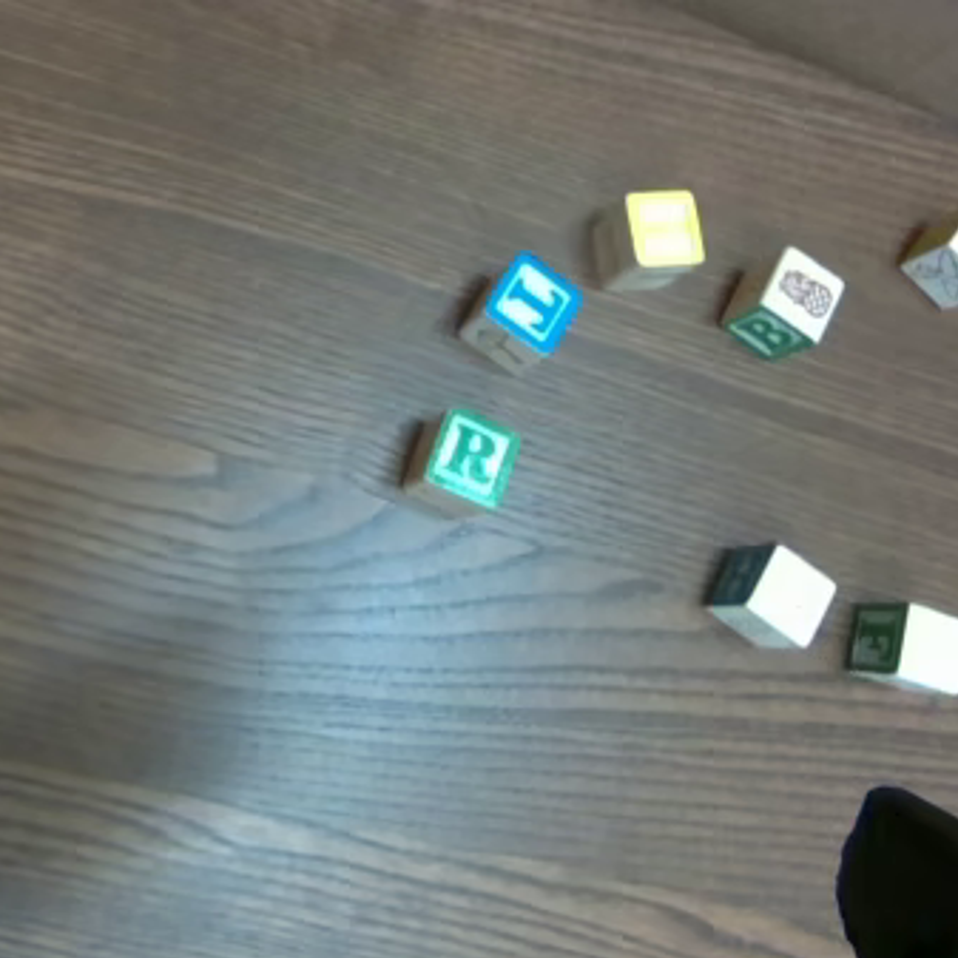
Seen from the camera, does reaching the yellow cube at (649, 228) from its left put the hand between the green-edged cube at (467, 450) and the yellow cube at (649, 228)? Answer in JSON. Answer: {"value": "yes"}
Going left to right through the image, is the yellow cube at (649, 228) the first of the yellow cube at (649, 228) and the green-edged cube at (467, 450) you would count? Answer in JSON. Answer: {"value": "no"}
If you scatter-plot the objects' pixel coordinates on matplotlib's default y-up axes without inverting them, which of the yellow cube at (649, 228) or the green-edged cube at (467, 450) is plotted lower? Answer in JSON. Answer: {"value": "the yellow cube"}
